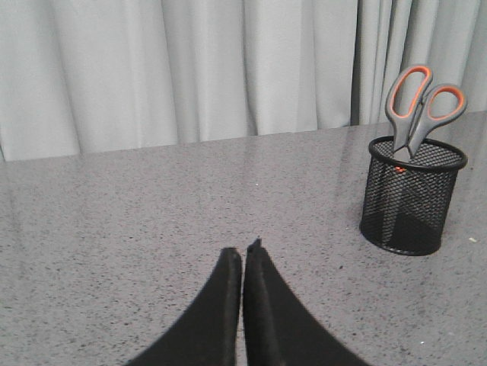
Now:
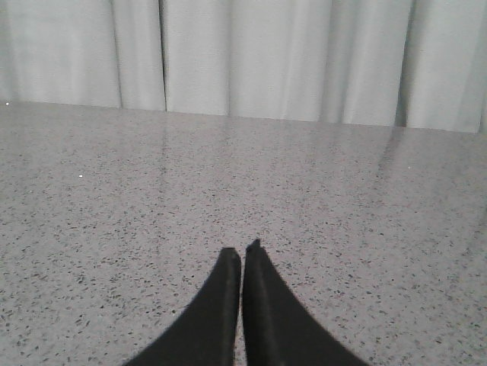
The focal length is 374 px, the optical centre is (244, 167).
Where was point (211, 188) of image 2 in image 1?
[57, 260]
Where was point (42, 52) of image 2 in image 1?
out of view
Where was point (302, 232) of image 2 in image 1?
[155, 290]
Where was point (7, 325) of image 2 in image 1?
out of view
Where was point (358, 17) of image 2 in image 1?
[192, 40]
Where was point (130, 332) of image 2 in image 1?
out of view
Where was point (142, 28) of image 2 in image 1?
out of view
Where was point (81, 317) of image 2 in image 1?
out of view
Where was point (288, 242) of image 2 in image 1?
[141, 307]
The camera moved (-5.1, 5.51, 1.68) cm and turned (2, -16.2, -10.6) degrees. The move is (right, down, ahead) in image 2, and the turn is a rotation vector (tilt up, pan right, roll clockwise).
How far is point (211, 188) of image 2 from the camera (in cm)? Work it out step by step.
Match in image 1: (57, 260)
Lens distortion: small
Without the rotation = (57, 260) rotated by (-2, 16.2, 10.6) degrees = (161, 241)
Parallax in y = 241 − 188 = 53 px
Pixels from centre = 241 − 167 = 74 px
Depth = (focal length × move down − pixels from centre × move ahead) ÷ parallax = (374 × 5.51 − 74 × 1.68) ÷ 53 = (2060.74 − 124.32) ÷ 53 = 1936.42 ÷ 53 = 36.5 cm
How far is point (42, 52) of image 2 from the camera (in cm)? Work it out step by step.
Match in image 1: out of view, so can't triangulate
Estimated depth ≈ 58.9 cm
